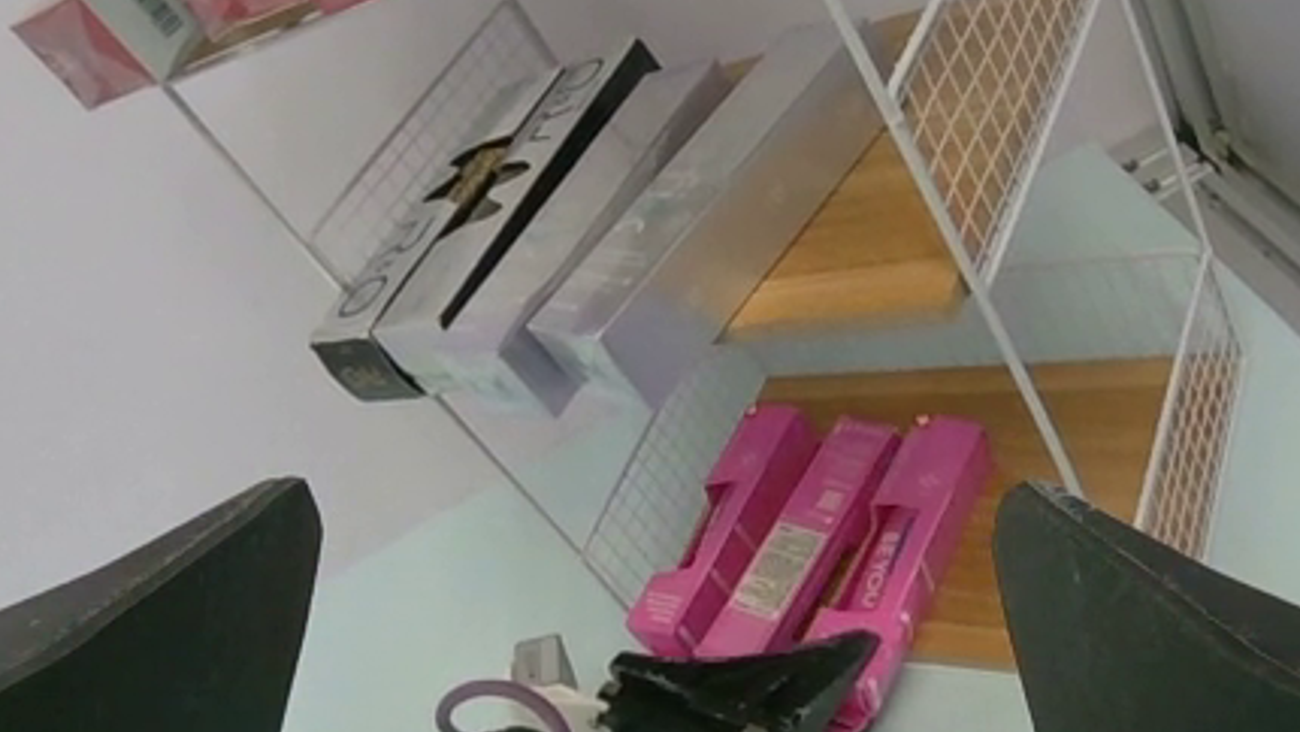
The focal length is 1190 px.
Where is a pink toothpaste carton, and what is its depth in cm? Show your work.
Position in the image: (920, 515)
Edge pixels: (858, 560), (931, 596)
Apparent size = sqrt((931 - 858)^2 + (596 - 560)^2) = 81 px
Real size: about 3.9 cm
Depth = focal length * real size / apparent size = 1190 * 3.9 / 81 = 57.3 cm
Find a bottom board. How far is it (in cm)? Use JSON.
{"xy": [1108, 403], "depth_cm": 60.8}
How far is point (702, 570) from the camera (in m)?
0.639
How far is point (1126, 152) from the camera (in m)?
0.766
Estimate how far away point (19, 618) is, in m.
0.099
